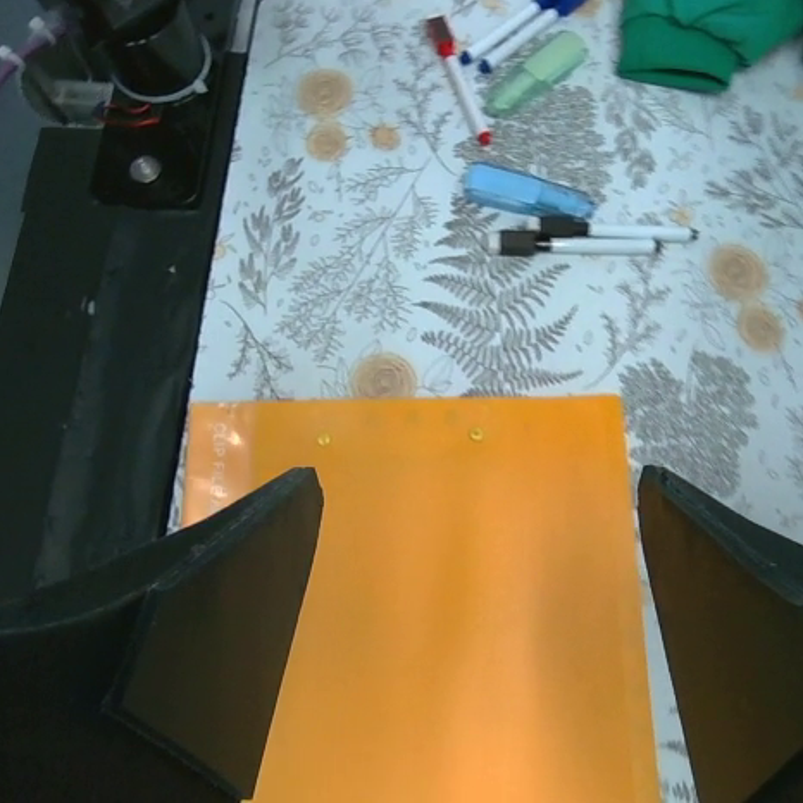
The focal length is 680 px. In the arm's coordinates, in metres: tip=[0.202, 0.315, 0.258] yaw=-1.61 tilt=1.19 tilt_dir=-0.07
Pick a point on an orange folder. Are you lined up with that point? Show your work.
Orange folder: at (469, 664)
Going straight down, the gripper lands at: (455, 564)
Gap right in the image ≈ 0.008 m
Gap up in the image ≈ -0.052 m
Image right, in the arm's axes = (cos(yaw), sin(yaw)) = (cos(-1.61), sin(-1.61)) = (-0.039, -0.999)
Image up, in the arm's axes = (-sin(yaw), cos(yaw)) = (0.999, -0.039)
Move = gap right × image right + gap up × image up = 0.008 × (-0.039, -0.999) + (-0.052) × (0.999, -0.039) = (-0.052, -0.006) m
Goal = tip + move = (0.202, 0.315) + (-0.052, -0.006) = (0.150, 0.309) m
Length of the move = √((-0.052)² + (-0.006)²) = 0.052 m
Lined up (within 0.02 m)? 0.052 ≥ 0.02, so no
